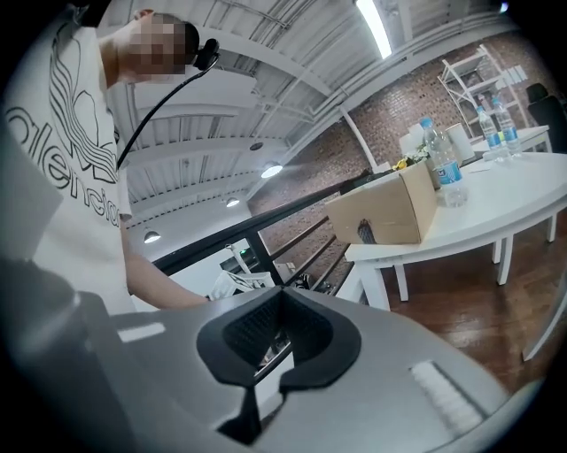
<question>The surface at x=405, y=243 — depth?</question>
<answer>0.393 m</answer>
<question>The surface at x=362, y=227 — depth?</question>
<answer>0.557 m</answer>
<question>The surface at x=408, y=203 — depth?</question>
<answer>0.329 m</answer>
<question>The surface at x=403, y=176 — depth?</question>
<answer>0.322 m</answer>
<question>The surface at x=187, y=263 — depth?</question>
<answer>0.420 m</answer>
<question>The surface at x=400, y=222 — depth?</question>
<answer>0.382 m</answer>
